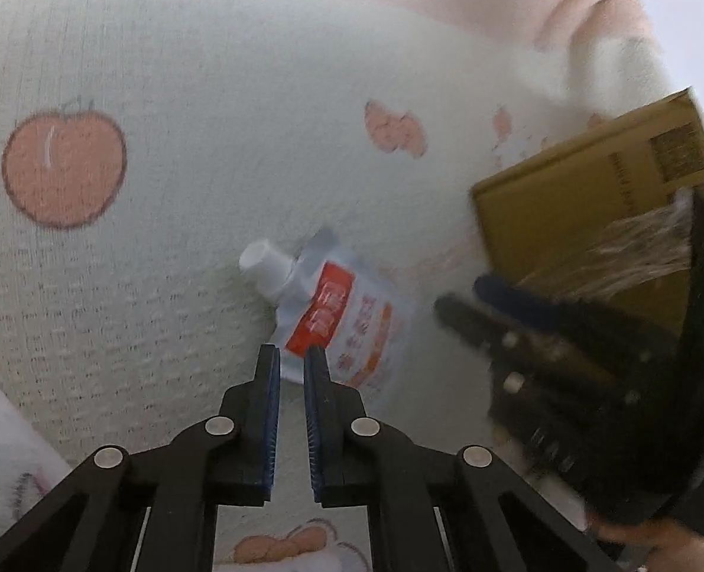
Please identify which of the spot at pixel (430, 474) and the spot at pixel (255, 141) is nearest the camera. The spot at pixel (430, 474)
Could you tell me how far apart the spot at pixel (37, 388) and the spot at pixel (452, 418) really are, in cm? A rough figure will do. Approx. 23 centimetres
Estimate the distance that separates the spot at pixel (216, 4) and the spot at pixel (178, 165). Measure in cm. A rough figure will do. Approx. 11 centimetres
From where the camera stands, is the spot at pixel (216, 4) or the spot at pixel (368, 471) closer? The spot at pixel (368, 471)
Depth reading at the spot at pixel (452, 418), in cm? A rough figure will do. Approx. 22 centimetres
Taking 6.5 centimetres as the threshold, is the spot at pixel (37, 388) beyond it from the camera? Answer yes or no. Yes
